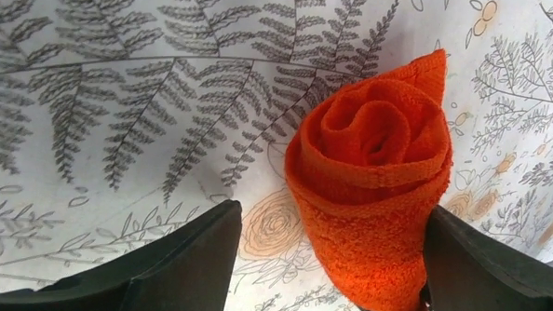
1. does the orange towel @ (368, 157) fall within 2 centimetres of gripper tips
No.
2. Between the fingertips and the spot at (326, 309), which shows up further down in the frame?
The spot at (326, 309).
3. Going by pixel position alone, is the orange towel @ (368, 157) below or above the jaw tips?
Above.
